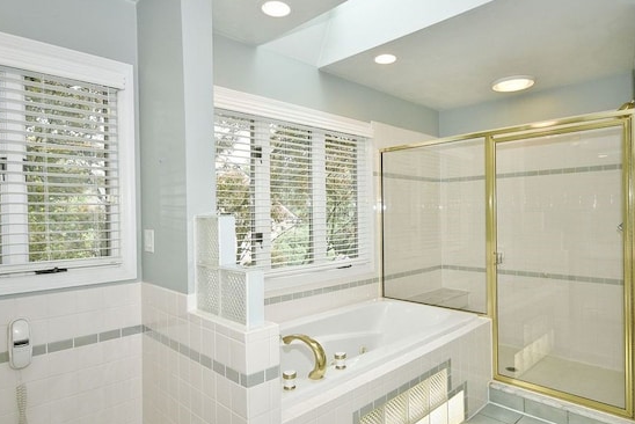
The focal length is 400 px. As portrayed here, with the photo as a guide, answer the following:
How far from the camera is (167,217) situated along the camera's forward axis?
187 cm

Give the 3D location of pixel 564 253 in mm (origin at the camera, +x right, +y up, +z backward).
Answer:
(1700, -282, -2636)

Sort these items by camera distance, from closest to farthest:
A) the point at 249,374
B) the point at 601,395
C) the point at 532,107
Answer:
the point at 249,374, the point at 601,395, the point at 532,107

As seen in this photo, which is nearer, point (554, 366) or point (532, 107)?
point (554, 366)

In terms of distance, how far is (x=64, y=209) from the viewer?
1.93m

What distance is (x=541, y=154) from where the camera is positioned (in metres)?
2.68

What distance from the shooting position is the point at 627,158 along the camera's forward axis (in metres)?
2.21

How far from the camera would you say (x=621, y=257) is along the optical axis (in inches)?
90.3

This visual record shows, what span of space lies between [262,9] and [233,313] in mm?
1617

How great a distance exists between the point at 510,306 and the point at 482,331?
12.1 inches

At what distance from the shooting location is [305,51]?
113 inches

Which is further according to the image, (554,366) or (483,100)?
(483,100)

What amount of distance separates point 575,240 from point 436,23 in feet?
5.46

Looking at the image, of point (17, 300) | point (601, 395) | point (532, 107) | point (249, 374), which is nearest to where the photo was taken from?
point (249, 374)

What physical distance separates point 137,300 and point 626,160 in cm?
281

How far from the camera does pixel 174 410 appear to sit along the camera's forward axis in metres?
1.84

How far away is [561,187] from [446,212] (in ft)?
2.73

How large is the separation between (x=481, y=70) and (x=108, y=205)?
8.79ft

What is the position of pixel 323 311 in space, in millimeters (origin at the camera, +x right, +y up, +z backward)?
(52, -738, -2945)

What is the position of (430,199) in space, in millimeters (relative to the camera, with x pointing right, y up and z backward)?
(946, 101, -3269)

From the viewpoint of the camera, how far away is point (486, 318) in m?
2.76

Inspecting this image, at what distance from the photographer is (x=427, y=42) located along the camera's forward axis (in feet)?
8.24
